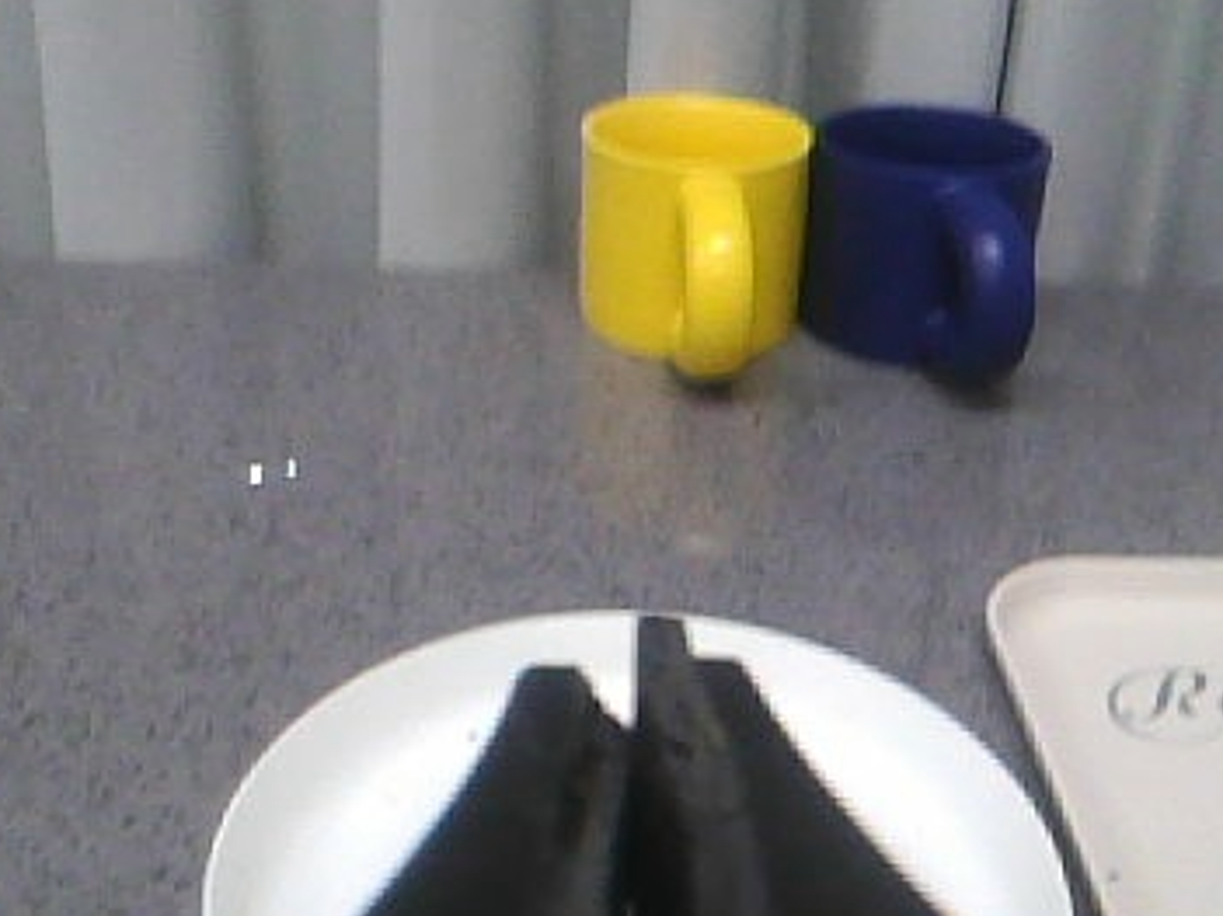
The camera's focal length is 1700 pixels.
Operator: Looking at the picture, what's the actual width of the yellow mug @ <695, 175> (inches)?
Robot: About 3.3 in, judging by the image.
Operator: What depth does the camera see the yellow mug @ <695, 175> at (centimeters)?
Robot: Around 61.4 cm.
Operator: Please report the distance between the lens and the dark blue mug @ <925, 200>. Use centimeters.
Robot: 61.2 cm.
